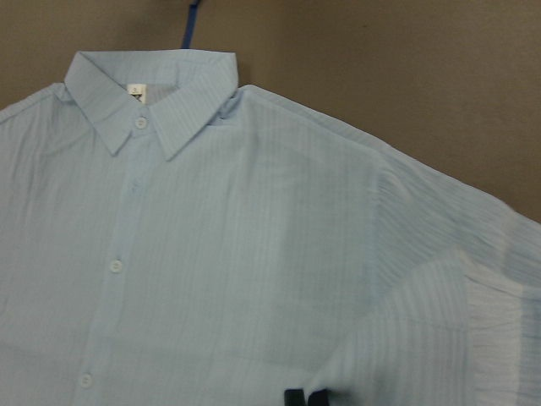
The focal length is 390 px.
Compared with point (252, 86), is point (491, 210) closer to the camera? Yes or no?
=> Yes
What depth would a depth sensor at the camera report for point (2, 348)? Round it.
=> 16 in
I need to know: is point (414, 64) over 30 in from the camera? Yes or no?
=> No
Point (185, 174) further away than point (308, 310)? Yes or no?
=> Yes
